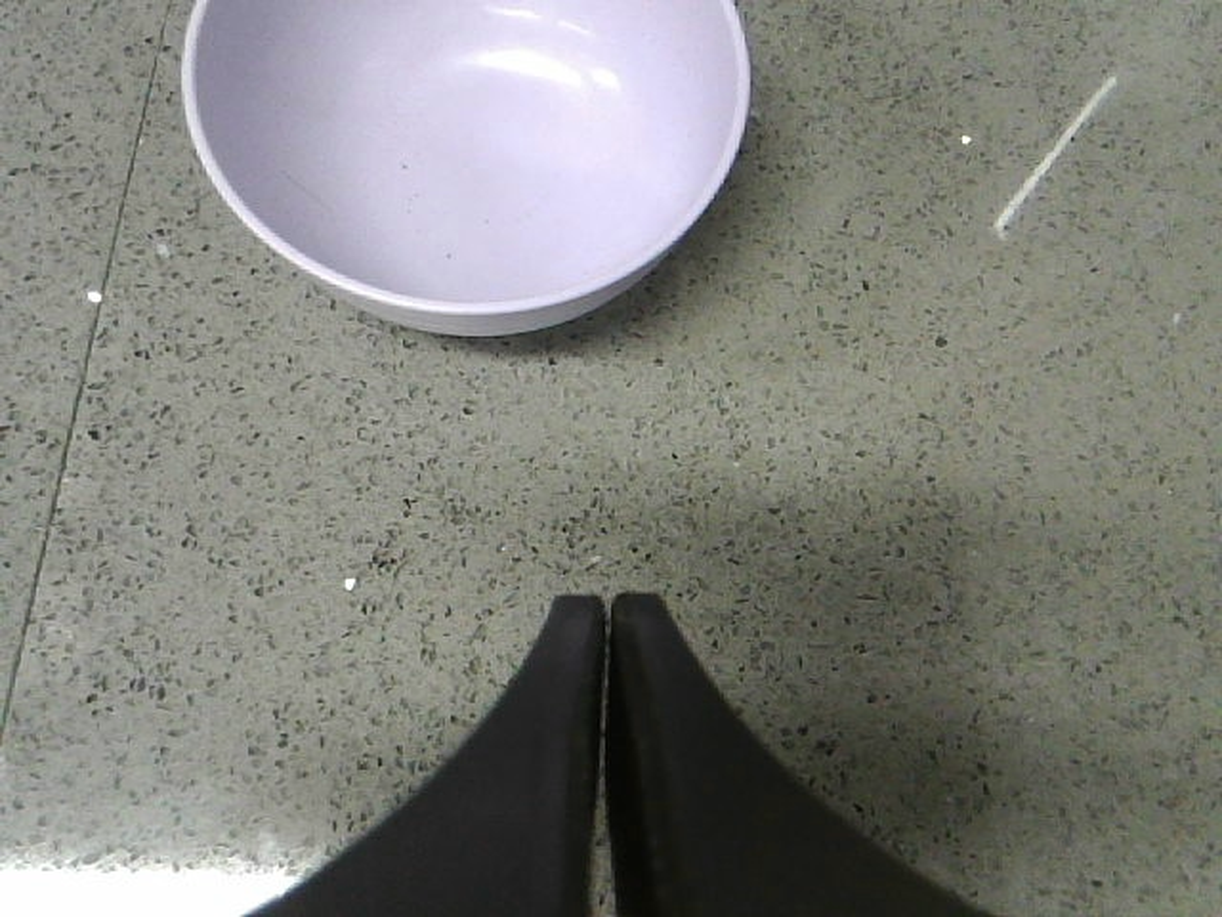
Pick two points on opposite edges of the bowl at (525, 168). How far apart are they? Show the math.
Real span ≈ 11.8 cm
Endpoints: (205, 168), (728, 168)
Span in pixels = 728 − 205 = 523 px
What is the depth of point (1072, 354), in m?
0.28
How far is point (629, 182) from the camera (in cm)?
26.6
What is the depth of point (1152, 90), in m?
0.32
